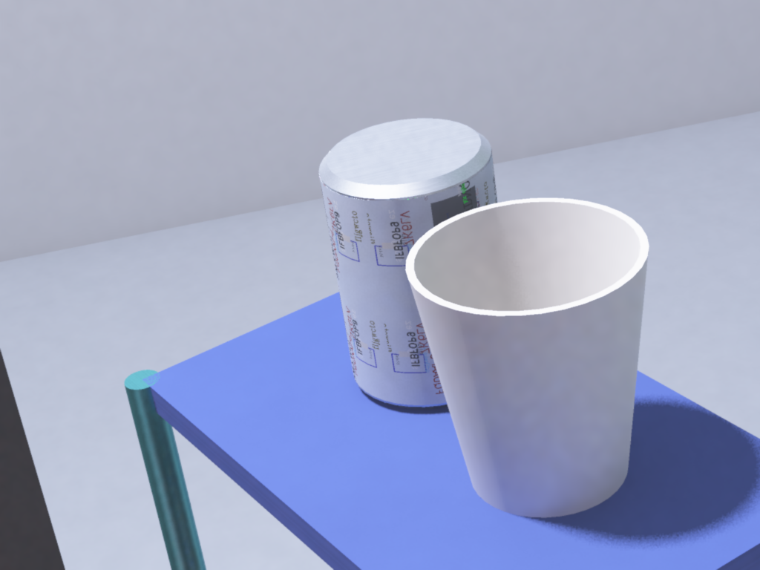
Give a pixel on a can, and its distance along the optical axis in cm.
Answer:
[378, 233], 66.4 cm

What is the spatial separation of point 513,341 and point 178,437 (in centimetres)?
297.7

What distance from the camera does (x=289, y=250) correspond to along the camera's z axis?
420.1 centimetres

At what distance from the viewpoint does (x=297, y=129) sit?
14.247ft

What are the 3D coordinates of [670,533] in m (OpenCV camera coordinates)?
(0.110, 0.094, 0.611)

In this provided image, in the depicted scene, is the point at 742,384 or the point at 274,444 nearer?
the point at 274,444

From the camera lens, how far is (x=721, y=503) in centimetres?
62.3

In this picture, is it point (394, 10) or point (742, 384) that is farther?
point (394, 10)

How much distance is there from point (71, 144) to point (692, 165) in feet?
5.418

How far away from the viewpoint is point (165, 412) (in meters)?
0.751

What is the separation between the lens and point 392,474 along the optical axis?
669 millimetres

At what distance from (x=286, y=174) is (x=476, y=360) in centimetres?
383.3

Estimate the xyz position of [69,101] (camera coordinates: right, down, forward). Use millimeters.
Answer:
(-809, -479, 4199)

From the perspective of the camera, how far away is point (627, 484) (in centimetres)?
64.1

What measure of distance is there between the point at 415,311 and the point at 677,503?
0.135 meters

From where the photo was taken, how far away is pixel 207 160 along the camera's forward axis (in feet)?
14.240

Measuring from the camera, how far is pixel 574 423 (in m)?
0.603
